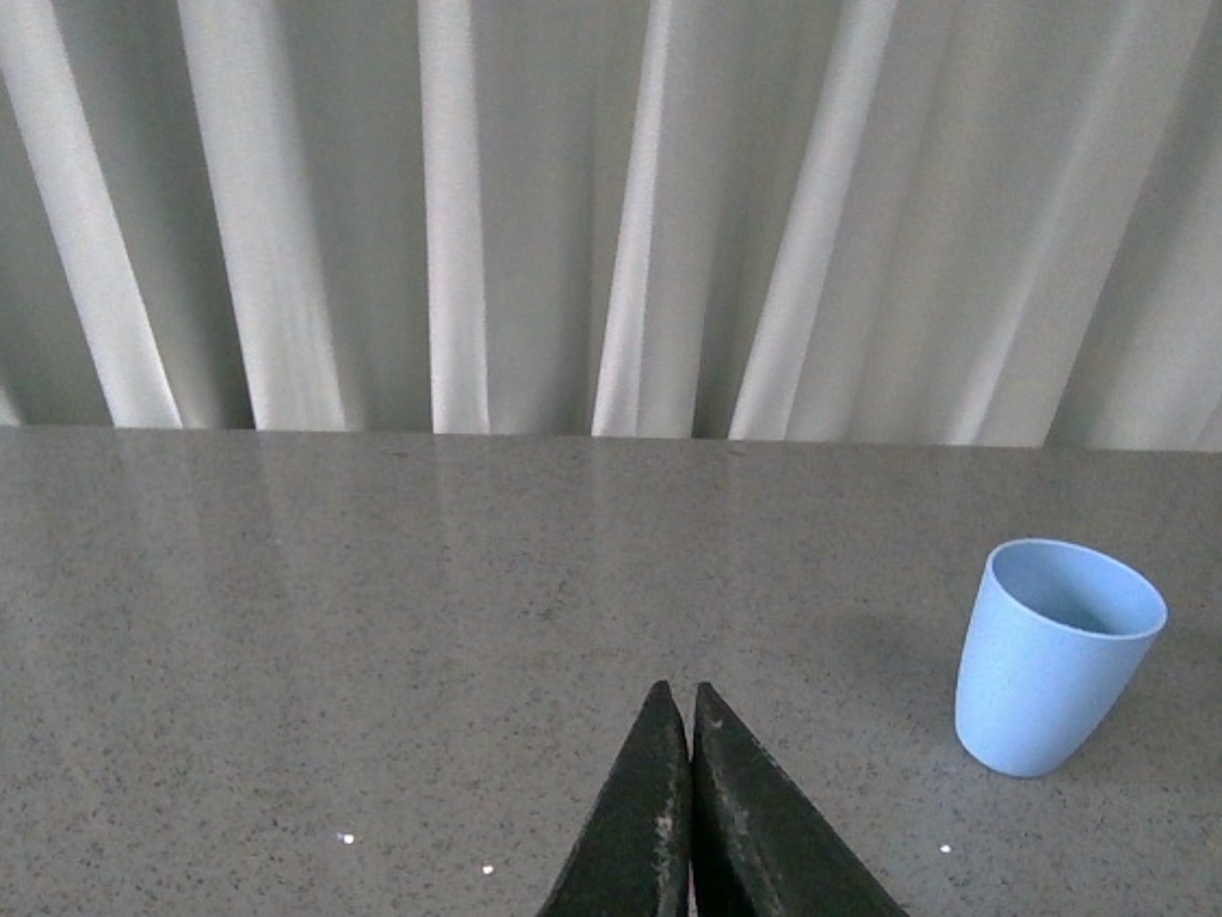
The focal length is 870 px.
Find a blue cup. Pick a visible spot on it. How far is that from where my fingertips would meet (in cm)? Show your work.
Where the fingertips would meet: at (664, 714), depth ≈ 10.2 cm
Blue cup: at (1019, 673), depth ≈ 39.0 cm
Ahead = object depth - fingertip depth = 39.0 - 10.2 = 28.8 cm
Right of the fingertips ≈ 18.6 cm
Down from the fingertips ≈ 4.2 cm
Straight-line distance = sqrt(ahead^2 + right^2 + down^2) = sqrt(28.8^2 + 18.6^2 + 4.2^2) = 34.5 cm
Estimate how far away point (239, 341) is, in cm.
72.9
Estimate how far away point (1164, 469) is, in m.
0.725
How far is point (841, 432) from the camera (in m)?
0.742
